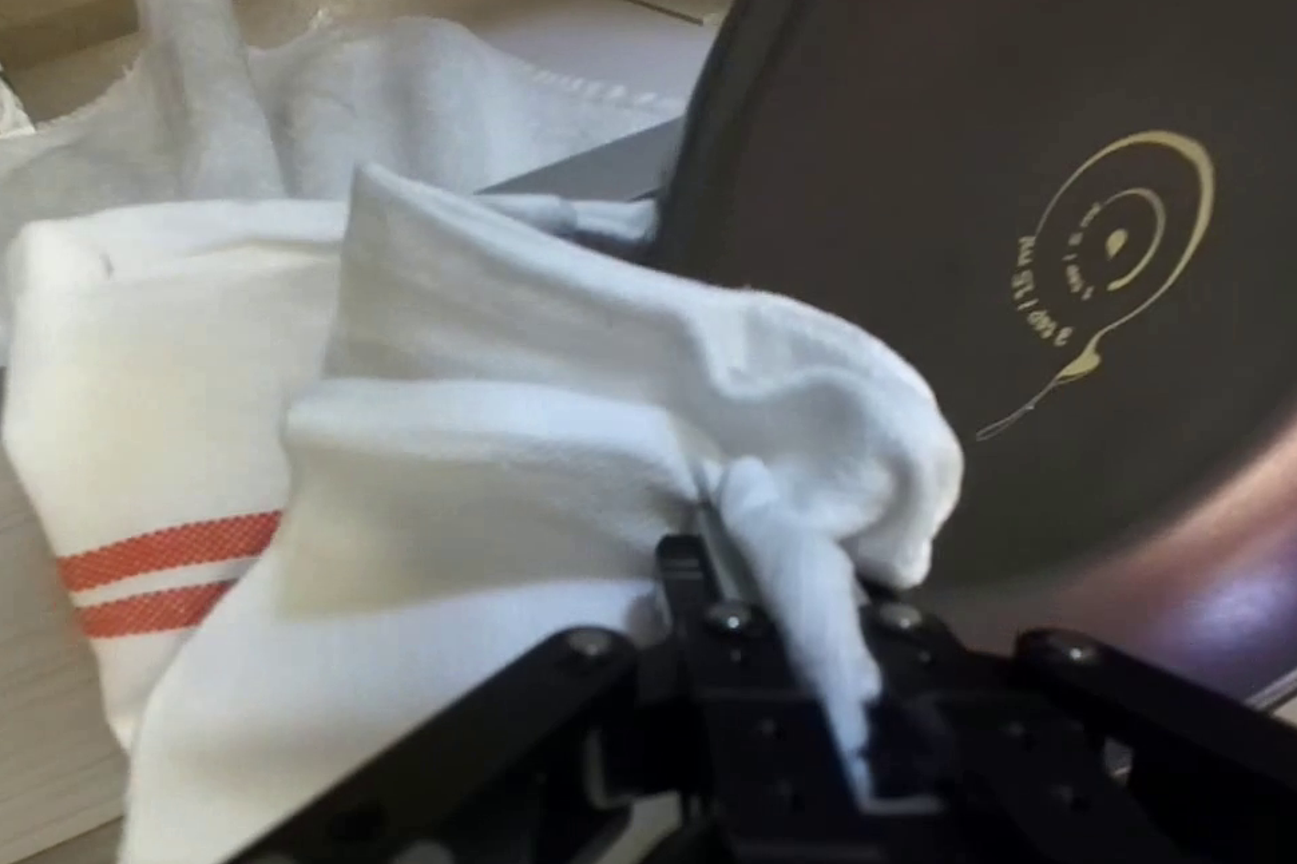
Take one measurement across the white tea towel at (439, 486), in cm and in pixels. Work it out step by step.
Actual size ≈ 16.4 cm
Edges: (61, 561), (929, 391)
Size in pixels = √((929 − 61)² + (561 − 391)²) = 884 px
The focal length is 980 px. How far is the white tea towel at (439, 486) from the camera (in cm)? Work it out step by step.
Distance = focal length × actual size ÷ size in pixels = 980 × 16.4 ÷ 884 = 18.2 cm
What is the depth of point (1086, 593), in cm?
32.3
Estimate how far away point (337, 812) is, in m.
0.094
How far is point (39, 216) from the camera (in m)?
0.434
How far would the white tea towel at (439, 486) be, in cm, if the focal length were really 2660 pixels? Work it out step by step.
Distance = focal length × actual size ÷ size in pixels = 2660 × 16.4 ÷ 884 = 49.3 cm
